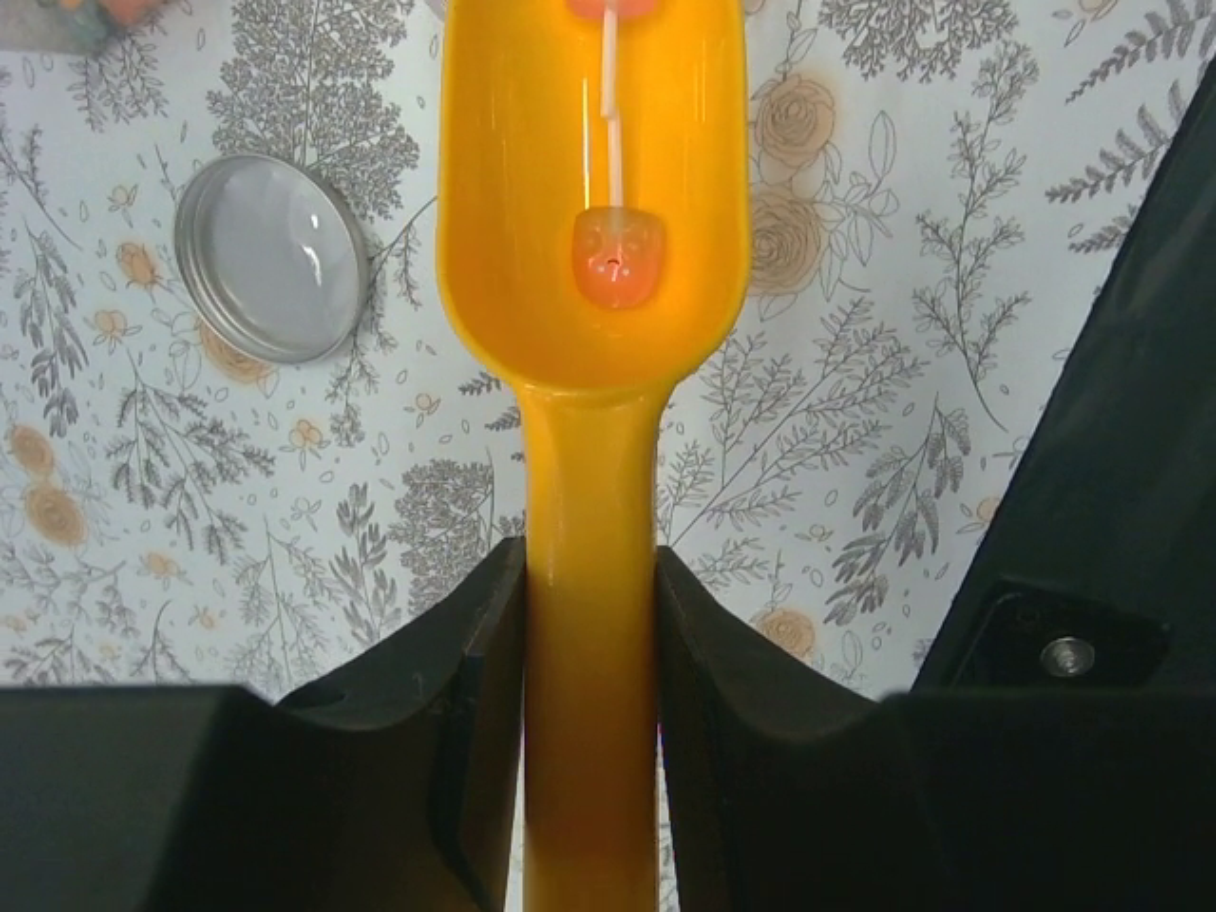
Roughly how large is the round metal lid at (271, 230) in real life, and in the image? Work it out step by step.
Physical span ~ 8.6 cm
Edge pixels: (271, 158), (271, 361)
Apparent span = 361 - 158 = 203 px
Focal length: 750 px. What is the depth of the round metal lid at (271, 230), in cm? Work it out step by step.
Depth = focal length * physical span / apparent span = 750 * 8.6 / 203 = 31.8 cm
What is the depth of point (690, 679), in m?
0.08
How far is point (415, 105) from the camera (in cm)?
27.8
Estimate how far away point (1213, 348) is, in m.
0.25
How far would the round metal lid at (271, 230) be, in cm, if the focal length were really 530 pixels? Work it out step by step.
Depth = focal length * physical span / apparent span = 530 * 8.6 / 203 = 22.5 cm
